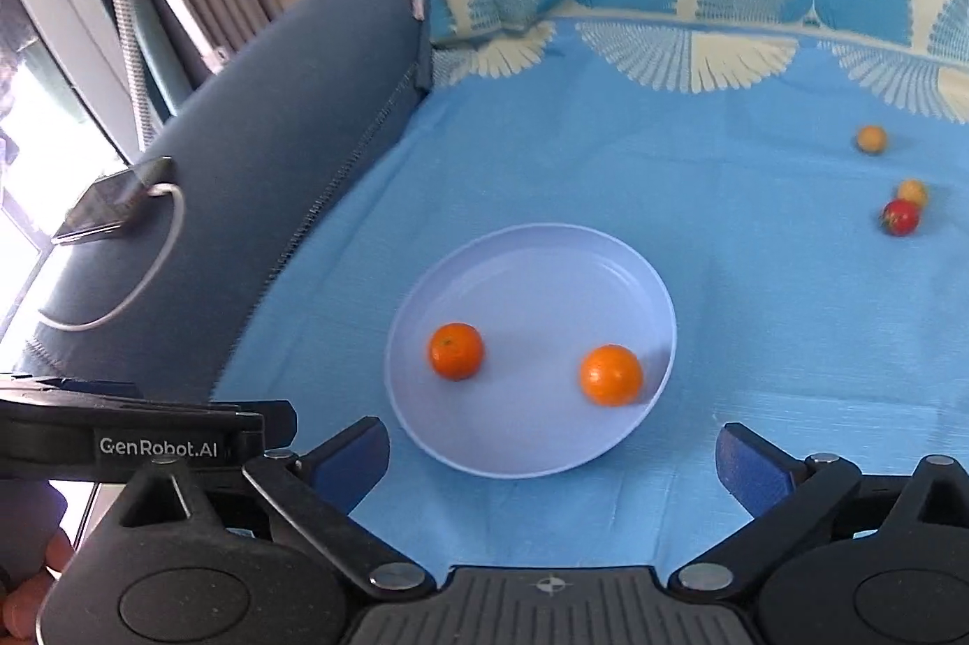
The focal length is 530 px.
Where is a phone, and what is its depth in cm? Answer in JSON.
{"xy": [110, 201], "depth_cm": 31.6}
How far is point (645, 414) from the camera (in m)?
0.293
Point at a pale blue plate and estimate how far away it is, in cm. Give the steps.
Pixel: (545, 296)
Edge pixels: (397, 417), (664, 284)
Apparent span = √((664 - 397)² + (417 - 284)²) = 298 px
Actual span ≈ 19.5 cm
Distance = focal length · actual span / apparent span = 530 · 19.5 / 298 = 34.7 cm
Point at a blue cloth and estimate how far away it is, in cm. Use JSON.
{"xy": [828, 334], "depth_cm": 32.1}
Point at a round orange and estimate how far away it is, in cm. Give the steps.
Pixel: (611, 375)
Edge pixels: (580, 375), (643, 375)
Apparent span = 643 - 580 = 63 px
Actual span ≈ 3.8 cm
Distance = focal length · actual span / apparent span = 530 · 3.8 / 63 = 32.0 cm
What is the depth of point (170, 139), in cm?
37.1
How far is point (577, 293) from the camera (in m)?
0.373
